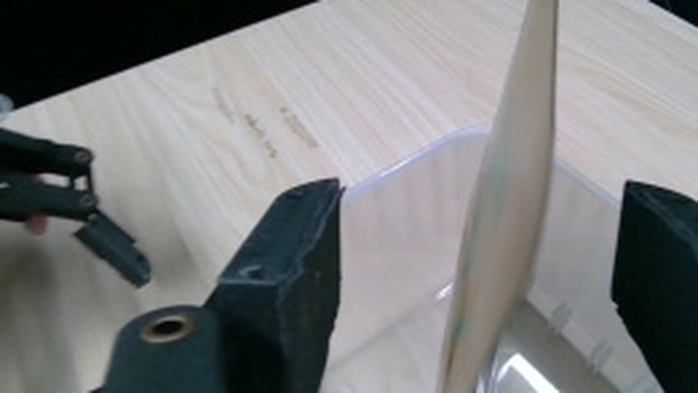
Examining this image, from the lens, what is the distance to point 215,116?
0.422 meters

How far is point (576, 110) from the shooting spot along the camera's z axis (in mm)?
379

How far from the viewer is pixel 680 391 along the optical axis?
0.254 ft

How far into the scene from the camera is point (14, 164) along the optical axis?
28.6 cm

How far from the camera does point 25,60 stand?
81.2cm

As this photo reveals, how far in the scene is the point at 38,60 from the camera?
821 millimetres

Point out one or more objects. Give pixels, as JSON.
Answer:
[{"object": "packet", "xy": [512, 220]}]

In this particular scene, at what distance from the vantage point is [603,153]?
0.350 meters

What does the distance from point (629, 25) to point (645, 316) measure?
0.423 metres

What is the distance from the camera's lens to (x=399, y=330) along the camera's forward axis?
0.290m

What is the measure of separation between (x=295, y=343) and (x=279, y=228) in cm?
1.7

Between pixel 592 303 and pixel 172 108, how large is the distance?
0.317 meters

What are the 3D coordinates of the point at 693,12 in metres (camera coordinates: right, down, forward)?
(0.787, -0.422, 1.226)

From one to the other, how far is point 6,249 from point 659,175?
1.274ft

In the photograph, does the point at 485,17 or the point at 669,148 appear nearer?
the point at 669,148

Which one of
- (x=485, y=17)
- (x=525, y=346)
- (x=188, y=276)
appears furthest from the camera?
(x=485, y=17)

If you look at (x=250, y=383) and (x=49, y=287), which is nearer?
(x=250, y=383)

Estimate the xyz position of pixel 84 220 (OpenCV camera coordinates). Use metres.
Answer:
(-0.124, 0.011, 0.293)
